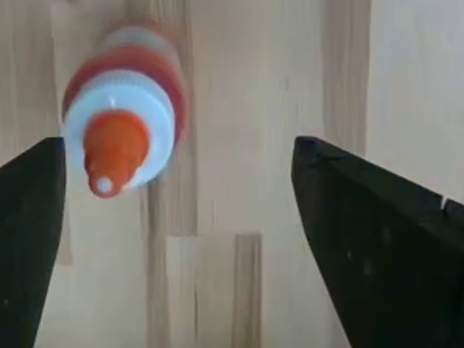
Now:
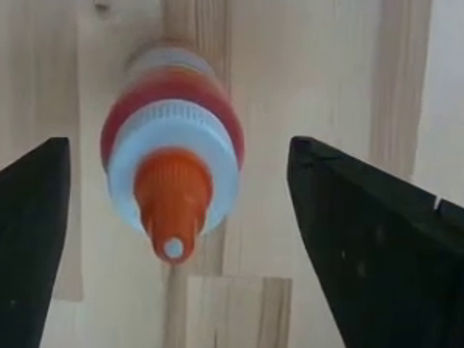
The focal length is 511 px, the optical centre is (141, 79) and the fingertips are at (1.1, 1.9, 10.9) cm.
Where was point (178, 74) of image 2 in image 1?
[135, 51]
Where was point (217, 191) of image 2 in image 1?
[156, 146]
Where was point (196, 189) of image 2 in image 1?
[135, 144]
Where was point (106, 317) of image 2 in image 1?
[95, 277]
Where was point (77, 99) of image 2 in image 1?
[53, 81]
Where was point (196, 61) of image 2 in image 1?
[156, 40]
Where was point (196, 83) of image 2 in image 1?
[152, 59]
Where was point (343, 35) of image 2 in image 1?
[292, 9]
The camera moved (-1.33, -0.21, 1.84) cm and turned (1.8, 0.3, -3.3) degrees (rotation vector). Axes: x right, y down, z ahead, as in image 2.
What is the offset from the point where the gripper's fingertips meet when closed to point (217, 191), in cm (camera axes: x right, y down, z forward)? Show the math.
Same point in image 1: (156, 146)
Lens distortion: small
With the camera's turn undone = (156, 146) rotated by (-1.8, -0.3, 3.3) degrees = (149, 163)
Parallax in x = 149 - 217 = -68 px
Pixels from centre = 149 - 141 = 8 px
Depth = (focal length * move right - pixels from centre * move ahead) / parallax = (511 * (-1.33) - 8 * 1.84) / (-68) = (-679.63 - 14.72) / (-68) = -694.35 / (-68) = 10.2 cm
Right of the camera = (x - centre x) * depth / focal length = (217 - 141) * 10.2 / 511 = 1.5 cm
Down from the camera = (y - centre y) * depth / focal length = (191 - 79) * 10.2 / 511 = 2.2 cm
From the fingertips = (right, down, depth) - fingertips = (1.5, 2.2, 10.2) - (1.1, 1.9, 10.9) = (0.4, 0.3, -0.7) cm
Would the fingertips close on that exact spot? yes
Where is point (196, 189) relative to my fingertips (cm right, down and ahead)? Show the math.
Same point in image 1: (135, 144)
Lens distortion: small
With the camera's turn undone = (135, 144) rotated by (-1.8, -0.3, 3.3) degrees = (128, 160)
Parallax in x = 128 - 196 = -68 px
Pixels from centre = 128 - 141 = -13 px
Depth = (focal length * move right - pixels from centre * move ahead) / parallax = (511 * (-1.33) - (-13) * 1.84) / (-68) = (-679.63 - (-23.92)) / (-68) = -655.71 / (-68) = 9.6 cm
Right of the camera = (x - centre x) * depth / focal length = (196 - 141) * 9.6 / 511 = 1.0 cm
Down from the camera = (y - centre y) * depth / focal length = (189 - 79) * 9.6 / 511 = 2.1 cm
From the fingertips = (right, down, depth) - fingertips = (1.0, 2.1, 9.6) - (1.1, 1.9, 10.9) = (-0.1, 0.2, -1.3) cm
Would the fingertips close on that exact spot? yes
